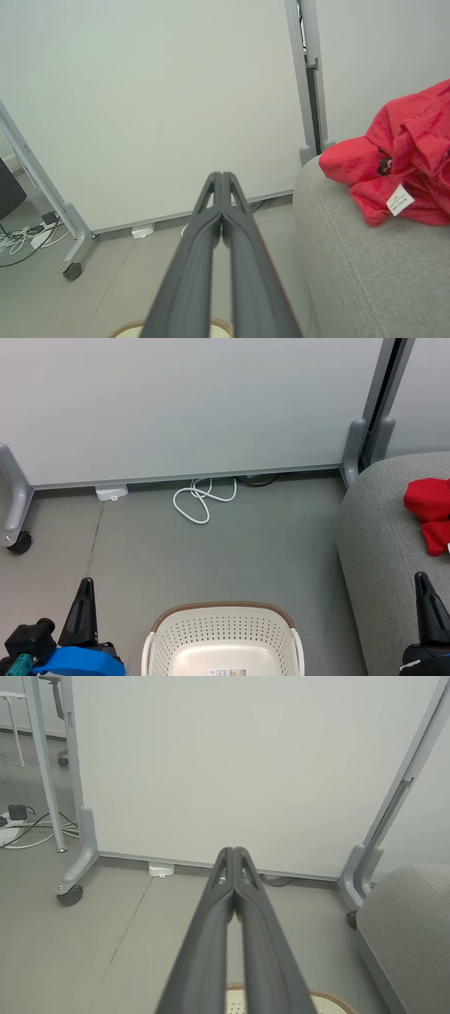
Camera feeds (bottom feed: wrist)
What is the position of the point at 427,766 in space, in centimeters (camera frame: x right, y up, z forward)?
(64.9, 25.1, 65.8)

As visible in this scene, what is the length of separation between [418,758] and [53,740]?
3.317 meters

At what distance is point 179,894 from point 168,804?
0.311m

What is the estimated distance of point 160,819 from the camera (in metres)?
0.768

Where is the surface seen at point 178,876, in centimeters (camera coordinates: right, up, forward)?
(-17.6, -11.9, 89.2)

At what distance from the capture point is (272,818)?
761 millimetres

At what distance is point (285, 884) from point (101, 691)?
0.870 meters

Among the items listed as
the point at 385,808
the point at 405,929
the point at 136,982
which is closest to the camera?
the point at 405,929

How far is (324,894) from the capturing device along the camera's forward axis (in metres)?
0.915

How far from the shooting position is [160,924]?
69.8cm

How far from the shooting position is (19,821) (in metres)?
1.027

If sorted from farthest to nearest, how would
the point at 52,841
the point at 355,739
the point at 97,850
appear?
the point at 52,841 → the point at 97,850 → the point at 355,739

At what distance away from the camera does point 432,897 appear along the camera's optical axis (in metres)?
0.440

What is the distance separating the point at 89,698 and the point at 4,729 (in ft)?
9.977

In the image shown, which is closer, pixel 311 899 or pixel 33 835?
pixel 311 899

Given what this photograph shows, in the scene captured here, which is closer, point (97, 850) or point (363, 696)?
point (363, 696)

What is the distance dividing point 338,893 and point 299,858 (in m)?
0.259

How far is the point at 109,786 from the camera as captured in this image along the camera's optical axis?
715mm

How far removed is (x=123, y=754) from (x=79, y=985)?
23.45 inches

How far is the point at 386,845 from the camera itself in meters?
0.812

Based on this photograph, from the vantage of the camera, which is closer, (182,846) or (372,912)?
(372,912)

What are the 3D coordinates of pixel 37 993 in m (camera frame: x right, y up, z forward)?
(-0.406, -0.322, 0.503)

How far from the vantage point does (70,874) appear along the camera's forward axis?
717mm
